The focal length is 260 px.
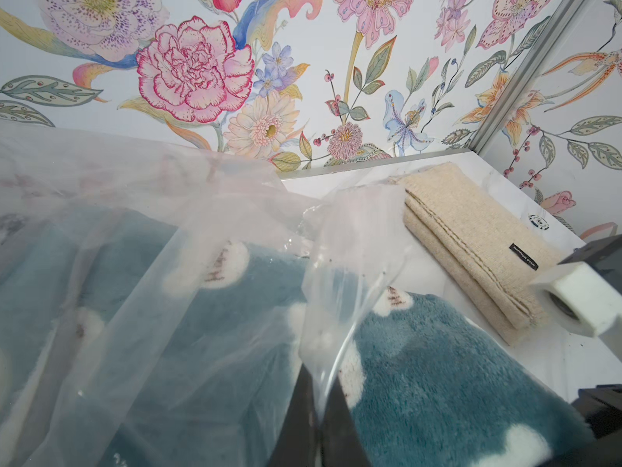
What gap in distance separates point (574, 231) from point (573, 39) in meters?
0.406

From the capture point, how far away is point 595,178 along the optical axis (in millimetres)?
558

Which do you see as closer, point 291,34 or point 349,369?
point 349,369

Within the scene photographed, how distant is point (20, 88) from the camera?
0.311 meters

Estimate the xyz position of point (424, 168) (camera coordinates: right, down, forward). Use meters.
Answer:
(0.278, -0.148, 0.623)

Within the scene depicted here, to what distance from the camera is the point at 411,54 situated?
492 mm

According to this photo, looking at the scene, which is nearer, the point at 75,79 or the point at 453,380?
the point at 453,380

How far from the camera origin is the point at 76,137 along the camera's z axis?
1.174ft

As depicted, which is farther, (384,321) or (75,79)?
(75,79)

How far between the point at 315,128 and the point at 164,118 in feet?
0.846

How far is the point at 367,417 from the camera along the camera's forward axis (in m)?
0.137

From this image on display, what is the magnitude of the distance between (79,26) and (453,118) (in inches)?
28.99

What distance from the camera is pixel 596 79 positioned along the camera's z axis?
526 mm

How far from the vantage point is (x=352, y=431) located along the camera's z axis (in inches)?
2.56

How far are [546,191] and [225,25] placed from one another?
0.795 meters

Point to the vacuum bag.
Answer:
(112, 242)

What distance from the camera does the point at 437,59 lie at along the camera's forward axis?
52.3cm

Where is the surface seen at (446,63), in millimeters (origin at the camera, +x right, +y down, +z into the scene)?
(291, -341, 540)
